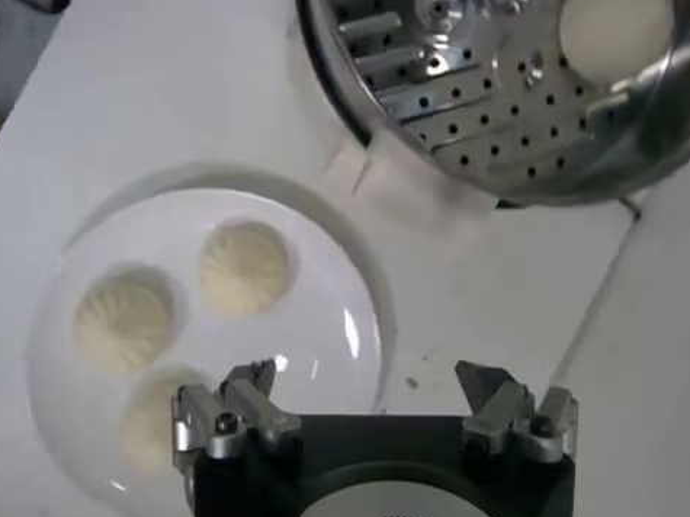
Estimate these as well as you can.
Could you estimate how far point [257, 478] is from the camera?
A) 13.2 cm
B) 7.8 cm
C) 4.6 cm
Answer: A
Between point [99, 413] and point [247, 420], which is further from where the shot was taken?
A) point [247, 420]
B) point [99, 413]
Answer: B
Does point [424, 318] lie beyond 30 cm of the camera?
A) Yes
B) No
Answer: A
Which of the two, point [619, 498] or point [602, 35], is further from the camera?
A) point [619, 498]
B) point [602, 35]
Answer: A
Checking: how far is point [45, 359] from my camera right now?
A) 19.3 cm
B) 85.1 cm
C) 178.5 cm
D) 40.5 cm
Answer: D
